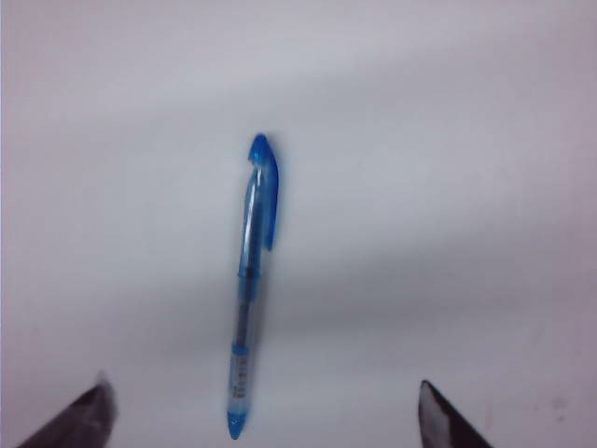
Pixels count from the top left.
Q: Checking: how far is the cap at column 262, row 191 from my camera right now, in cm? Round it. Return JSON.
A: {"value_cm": 20}
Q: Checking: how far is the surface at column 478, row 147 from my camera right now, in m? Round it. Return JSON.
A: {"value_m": 0.20}
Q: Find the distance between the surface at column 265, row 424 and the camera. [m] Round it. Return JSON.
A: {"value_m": 0.22}
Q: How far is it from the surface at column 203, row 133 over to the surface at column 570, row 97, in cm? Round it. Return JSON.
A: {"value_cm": 17}
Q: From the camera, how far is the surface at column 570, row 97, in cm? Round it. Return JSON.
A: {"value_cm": 19}
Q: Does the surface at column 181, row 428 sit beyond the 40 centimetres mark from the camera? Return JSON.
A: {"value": false}
